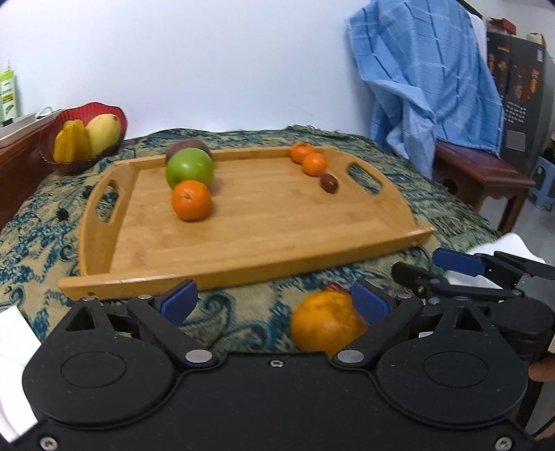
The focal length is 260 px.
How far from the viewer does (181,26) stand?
1.698 feet

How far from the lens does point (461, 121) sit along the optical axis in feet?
2.44

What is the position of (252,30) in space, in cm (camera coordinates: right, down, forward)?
(-6.6, -52.3, 57.9)

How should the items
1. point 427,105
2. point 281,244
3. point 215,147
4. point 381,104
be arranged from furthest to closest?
point 381,104, point 427,105, point 215,147, point 281,244

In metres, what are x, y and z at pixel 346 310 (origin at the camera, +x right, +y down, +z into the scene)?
(0.047, 0.061, 0.159)

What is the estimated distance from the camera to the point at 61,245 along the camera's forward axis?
21.7cm

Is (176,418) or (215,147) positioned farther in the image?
(215,147)

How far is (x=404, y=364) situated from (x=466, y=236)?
0.35 meters

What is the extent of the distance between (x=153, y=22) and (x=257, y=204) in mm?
624

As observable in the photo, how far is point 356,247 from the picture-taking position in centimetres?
22.6

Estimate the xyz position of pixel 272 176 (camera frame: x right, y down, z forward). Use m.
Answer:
(-0.005, -0.059, 0.363)

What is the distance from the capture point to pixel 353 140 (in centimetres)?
62.7

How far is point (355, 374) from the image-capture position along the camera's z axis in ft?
0.17

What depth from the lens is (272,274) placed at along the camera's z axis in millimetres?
212

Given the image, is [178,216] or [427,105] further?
[427,105]

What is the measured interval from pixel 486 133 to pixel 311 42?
826mm

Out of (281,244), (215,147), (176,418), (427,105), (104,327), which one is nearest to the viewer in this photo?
(176,418)

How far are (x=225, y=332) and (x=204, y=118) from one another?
2.121 feet

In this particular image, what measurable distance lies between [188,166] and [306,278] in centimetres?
17.2

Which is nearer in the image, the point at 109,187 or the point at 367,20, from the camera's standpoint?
the point at 109,187

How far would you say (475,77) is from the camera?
0.69 meters

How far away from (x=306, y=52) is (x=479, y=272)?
73.0 cm

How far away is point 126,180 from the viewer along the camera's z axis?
0.31 metres
